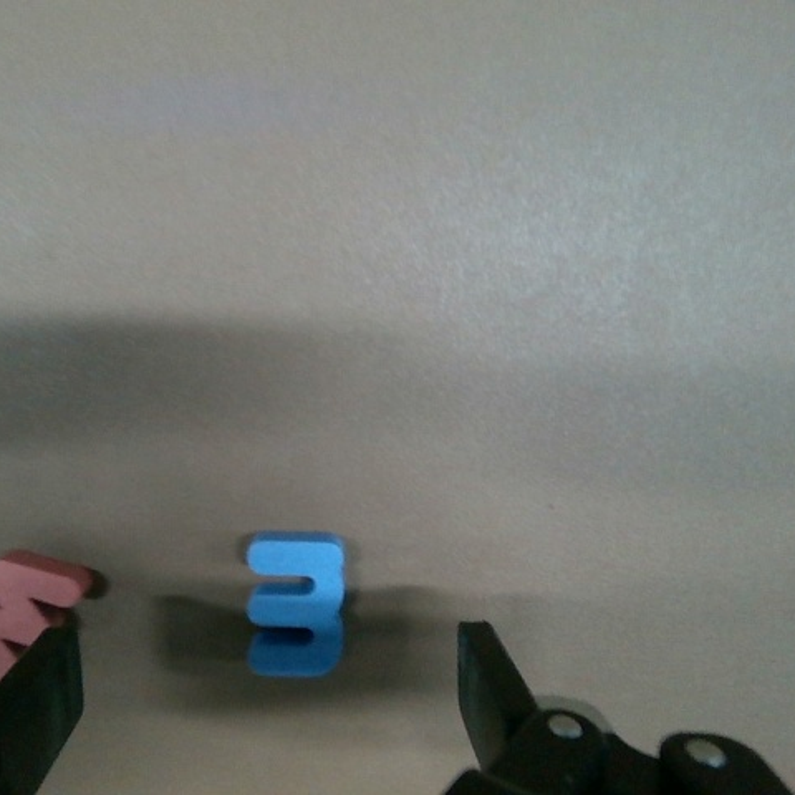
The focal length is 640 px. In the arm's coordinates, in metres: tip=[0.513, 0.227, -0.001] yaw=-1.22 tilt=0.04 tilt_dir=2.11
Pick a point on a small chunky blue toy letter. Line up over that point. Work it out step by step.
Small chunky blue toy letter: at (300, 641)
Spot straight below the gripper: (270, 633)
Gap right in the image ≈ 0.008 m
Gap up in the image ≈ -0.003 m
Image right, in the arm's axes = (cos(yaw), sin(yaw)) = (cos(-1.22), sin(-1.22)) = (0.344, -0.939)
Image up, in the arm's axes = (-sin(yaw), cos(yaw)) = (0.939, 0.344)
Move = gap right · image right + gap up · image up = 0.008 · (0.344, -0.939) + (-0.003) · (0.939, 0.344) = (0.000, -0.009) m
Target = tip + move = (0.513, 0.227) + (0.000, -0.009) = (0.513, 0.218) m
Distance to move = √(0.000² + (-0.009)²) = 0.009 m
Lined up to begin with (within 0.02 m)? 0.009 < 0.02, so yes
